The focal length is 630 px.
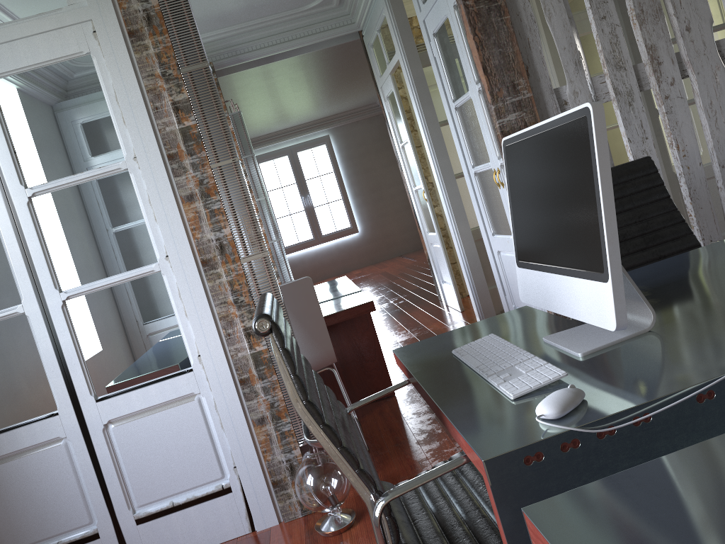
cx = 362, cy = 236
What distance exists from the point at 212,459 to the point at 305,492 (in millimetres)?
482

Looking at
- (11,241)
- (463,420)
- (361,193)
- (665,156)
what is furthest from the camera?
(361,193)

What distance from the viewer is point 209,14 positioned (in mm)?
5077

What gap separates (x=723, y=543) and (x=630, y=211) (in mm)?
1852

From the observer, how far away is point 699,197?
2722 millimetres

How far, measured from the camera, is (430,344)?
175cm

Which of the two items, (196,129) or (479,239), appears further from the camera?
(479,239)

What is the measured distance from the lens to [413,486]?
1.09 metres

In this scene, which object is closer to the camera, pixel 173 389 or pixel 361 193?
pixel 173 389

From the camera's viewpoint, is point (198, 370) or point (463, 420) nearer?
point (463, 420)

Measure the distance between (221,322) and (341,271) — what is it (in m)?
9.79

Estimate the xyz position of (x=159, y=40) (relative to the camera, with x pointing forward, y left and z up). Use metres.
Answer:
(2.51, 0.81, 0.78)

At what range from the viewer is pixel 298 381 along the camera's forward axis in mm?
1138

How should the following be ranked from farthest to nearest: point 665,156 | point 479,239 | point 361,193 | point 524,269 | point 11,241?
point 361,193 → point 479,239 → point 665,156 → point 11,241 → point 524,269

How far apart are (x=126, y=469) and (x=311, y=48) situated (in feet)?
15.4

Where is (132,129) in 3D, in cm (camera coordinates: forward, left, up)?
(251, 92, 43)

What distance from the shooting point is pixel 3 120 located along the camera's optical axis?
8.13 feet

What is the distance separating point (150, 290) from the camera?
8.37 feet

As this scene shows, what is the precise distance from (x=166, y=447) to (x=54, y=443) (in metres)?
0.44

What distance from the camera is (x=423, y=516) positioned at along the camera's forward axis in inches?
57.2

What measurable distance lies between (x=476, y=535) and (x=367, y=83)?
9217 millimetres

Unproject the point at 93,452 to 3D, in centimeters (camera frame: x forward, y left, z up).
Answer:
(252, 108, -87)

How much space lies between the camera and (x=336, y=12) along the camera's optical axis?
19.4ft
